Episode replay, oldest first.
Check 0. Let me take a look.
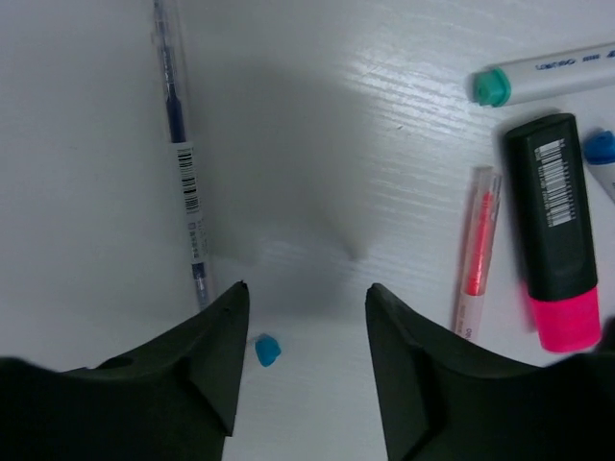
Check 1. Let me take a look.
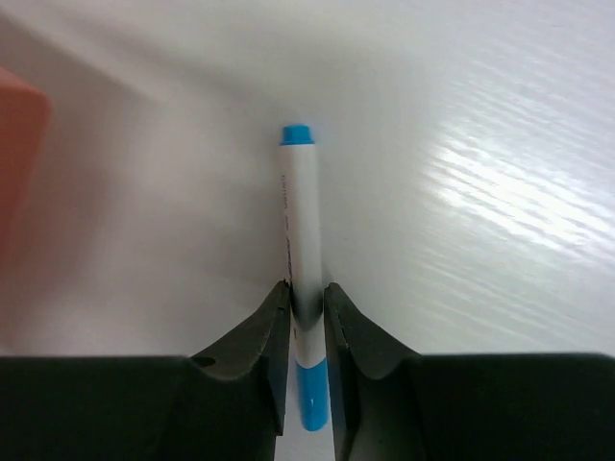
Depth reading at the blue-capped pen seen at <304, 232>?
Roughly 0.13 m
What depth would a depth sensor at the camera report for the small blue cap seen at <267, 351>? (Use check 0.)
Roughly 0.18 m
